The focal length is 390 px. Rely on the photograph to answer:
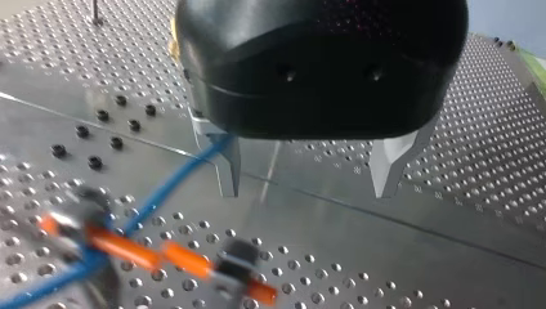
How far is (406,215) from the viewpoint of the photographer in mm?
342

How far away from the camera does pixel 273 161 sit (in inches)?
14.16

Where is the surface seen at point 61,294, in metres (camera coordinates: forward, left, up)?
(0.220, 0.120, -0.073)

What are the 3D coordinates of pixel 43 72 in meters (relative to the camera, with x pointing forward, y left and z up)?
(0.388, 0.230, 0.089)

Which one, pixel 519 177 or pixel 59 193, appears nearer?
pixel 59 193

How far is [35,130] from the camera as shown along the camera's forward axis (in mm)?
320

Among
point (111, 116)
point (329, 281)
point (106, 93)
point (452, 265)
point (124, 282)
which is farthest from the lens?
point (106, 93)

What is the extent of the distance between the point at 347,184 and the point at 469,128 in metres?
0.25

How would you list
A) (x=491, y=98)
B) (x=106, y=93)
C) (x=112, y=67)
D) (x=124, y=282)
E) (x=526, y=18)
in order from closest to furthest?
(x=124, y=282)
(x=106, y=93)
(x=112, y=67)
(x=491, y=98)
(x=526, y=18)

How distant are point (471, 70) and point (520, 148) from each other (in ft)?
0.82

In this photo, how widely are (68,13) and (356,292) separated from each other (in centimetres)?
48.9

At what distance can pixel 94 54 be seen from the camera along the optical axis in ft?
1.44

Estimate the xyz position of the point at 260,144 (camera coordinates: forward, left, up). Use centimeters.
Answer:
(37.5, 1.5, 1.8)

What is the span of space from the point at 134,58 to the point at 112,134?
15.0 cm

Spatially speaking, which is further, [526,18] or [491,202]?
[526,18]

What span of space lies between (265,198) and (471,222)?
19.1 cm

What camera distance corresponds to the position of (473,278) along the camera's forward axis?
30.0 cm

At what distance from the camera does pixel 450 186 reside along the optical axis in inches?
15.45

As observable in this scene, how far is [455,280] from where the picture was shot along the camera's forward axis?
0.29 meters

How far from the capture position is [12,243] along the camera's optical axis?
0.24 meters

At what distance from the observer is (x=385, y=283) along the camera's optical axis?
0.28 metres

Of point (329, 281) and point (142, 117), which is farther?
point (142, 117)

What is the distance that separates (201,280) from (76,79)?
0.26 metres
